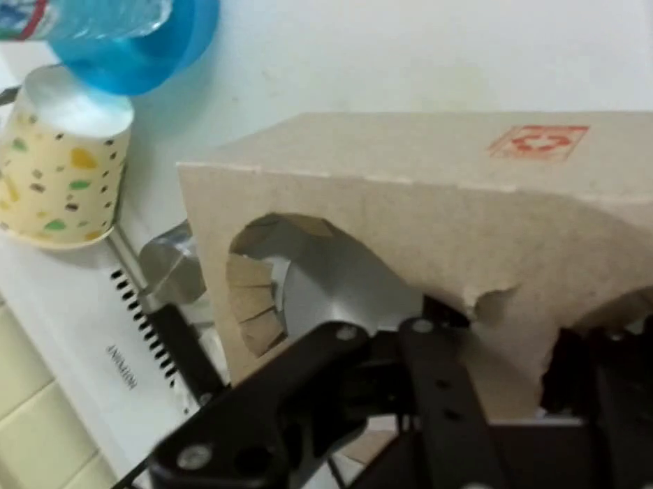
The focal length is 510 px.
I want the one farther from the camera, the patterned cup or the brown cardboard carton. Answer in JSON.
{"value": "patterned cup"}
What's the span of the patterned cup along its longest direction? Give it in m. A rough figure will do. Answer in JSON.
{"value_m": 0.11}
